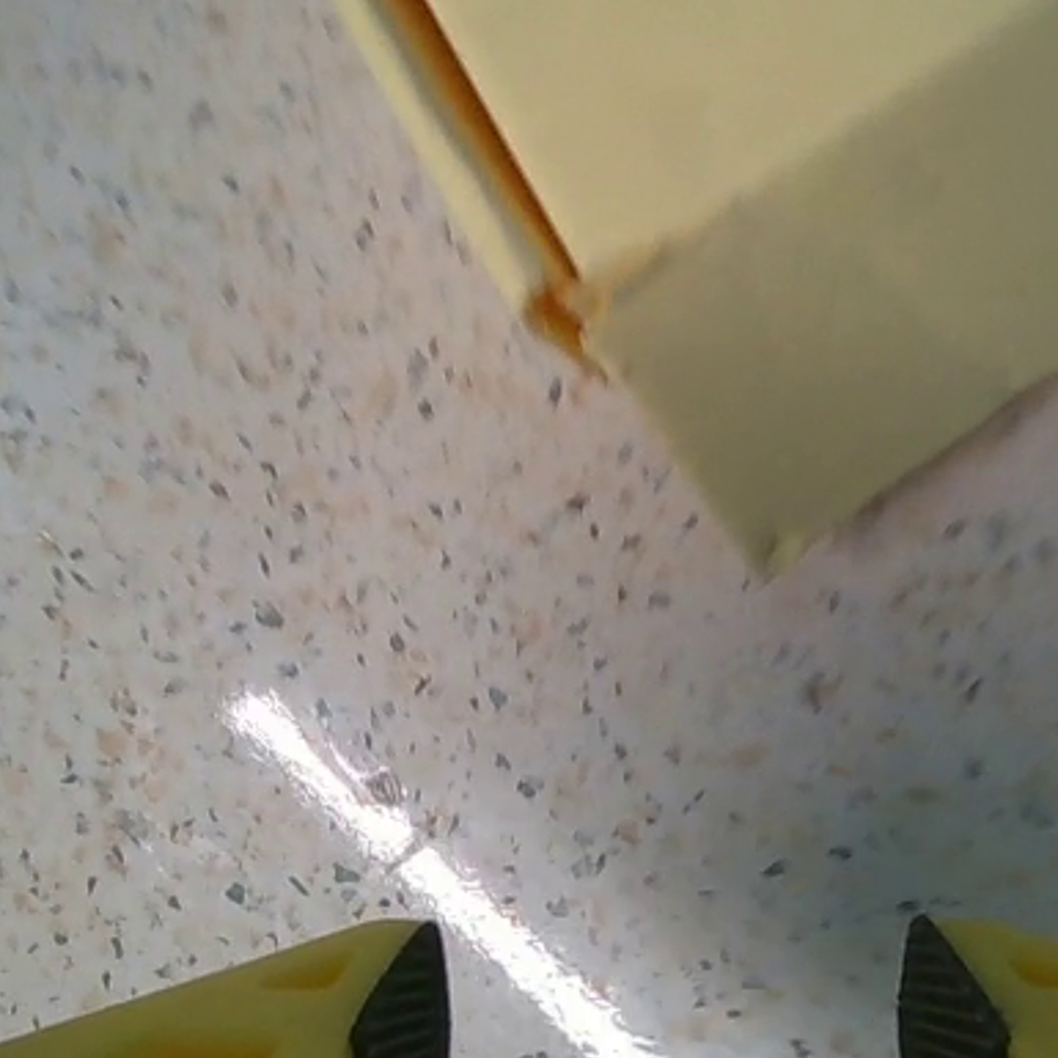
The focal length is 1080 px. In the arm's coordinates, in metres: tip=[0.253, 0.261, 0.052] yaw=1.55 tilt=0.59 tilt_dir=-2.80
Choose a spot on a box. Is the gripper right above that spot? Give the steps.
Box: at (828, 171)
Spot straight below the gripper: (754, 879)
Gap right in the image ≈ 0.016 m
Gap up in the image ≈ 0.070 m
Image right, in the arm's axes = (cos(yaw), sin(yaw)) = (cos(1.55), sin(1.55)) = (0.021, 1.000)
Image up, in the arm's axes = (-sin(yaw), cos(yaw)) = (-1.000, 0.021)
Move = gap right × image right + gap up × image up = 0.016 × (0.021, 1.000) + 0.070 × (-1.000, 0.021) = (-0.070, 0.017) m
New position = tip + move = (0.253, 0.261) + (-0.070, 0.017) = (0.183, 0.278) m
Length of the move = √((-0.070)² + 0.017²) = 0.072 m
Lined up (within 0.02 m)? 0.072 ≥ 0.02, so no
